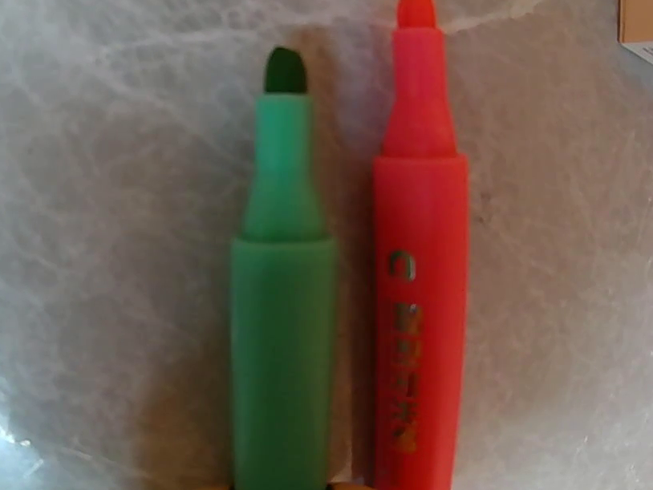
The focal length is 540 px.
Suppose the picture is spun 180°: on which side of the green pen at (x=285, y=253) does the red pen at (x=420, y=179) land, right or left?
left

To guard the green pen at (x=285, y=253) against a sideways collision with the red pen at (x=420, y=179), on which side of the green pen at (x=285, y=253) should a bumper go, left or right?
right

